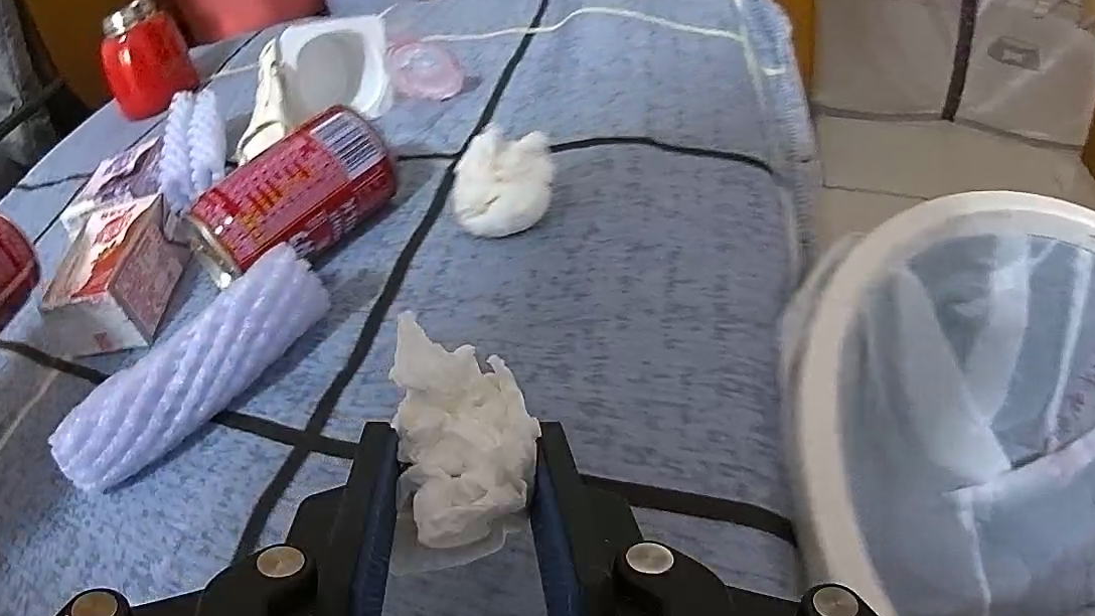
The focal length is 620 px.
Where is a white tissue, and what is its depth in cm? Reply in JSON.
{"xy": [502, 177], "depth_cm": 22.9}
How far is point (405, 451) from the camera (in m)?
0.11
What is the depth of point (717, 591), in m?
0.07
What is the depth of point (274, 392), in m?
0.21
